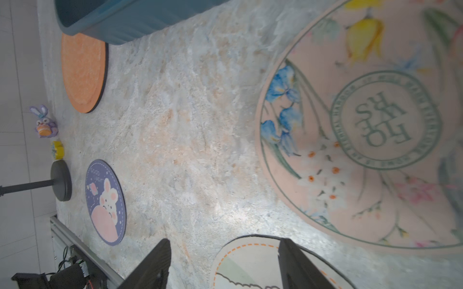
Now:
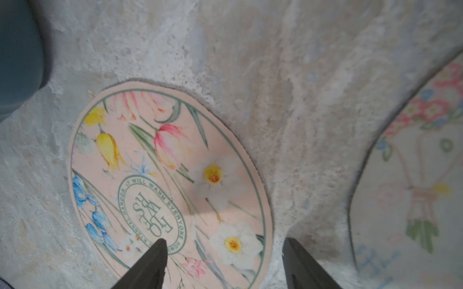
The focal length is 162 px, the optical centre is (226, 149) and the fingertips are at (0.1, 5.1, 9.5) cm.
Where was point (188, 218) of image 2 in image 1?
[451, 129]
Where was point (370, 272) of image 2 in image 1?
out of view
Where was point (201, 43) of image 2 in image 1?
out of view
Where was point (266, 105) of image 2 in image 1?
out of view
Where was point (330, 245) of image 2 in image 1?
out of view
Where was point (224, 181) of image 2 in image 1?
out of view
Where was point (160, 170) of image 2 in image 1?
[441, 67]
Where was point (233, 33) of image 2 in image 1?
out of view
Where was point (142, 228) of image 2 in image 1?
[354, 134]
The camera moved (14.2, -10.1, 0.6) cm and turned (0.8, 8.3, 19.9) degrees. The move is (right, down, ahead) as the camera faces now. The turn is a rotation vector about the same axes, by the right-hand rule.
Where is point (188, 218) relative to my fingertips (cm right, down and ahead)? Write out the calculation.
Same point in image 1: (451, 129)
Lens distortion: small
With the camera's turn undone = (451, 129) rotated by (-0.8, -8.3, -19.9) degrees = (377, 74)
Disparity in x = 377 - 188 = 189 px
Pixels from centre = 377 - 226 = 151 px
Depth = (focal length * move right - pixels from centre * move ahead) / disparity = (162 * 14.2 - 151 * 0.6) / 189 = (2300.4 - 90.6) / 189 = 2209.8 / 189 = 11.7 cm
Right of the camera ~ -2.8 cm
Down from the camera ~ 4.6 cm
From the fingertips = (right, down, depth) - fingertips = (-2.8, 4.6, 11.7) - (0.1, 5.1, 9.5) = (-2.9, -0.5, 2.2) cm
Would closing now pinch that exact spot? no
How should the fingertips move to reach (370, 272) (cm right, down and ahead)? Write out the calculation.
Same point in image 1: out of view, so can't triangulate
Depth by eye ~ 8.4 cm
Right of the camera ~ 7.5 cm
Down from the camera ~ 6.0 cm
From the fingertips = (right, down, depth) - fingertips = (7.5, 6.0, 8.4) - (0.1, 5.1, 9.5) = (7.4, 0.9, -1.1) cm
Would closing now pinch that exact spot? no
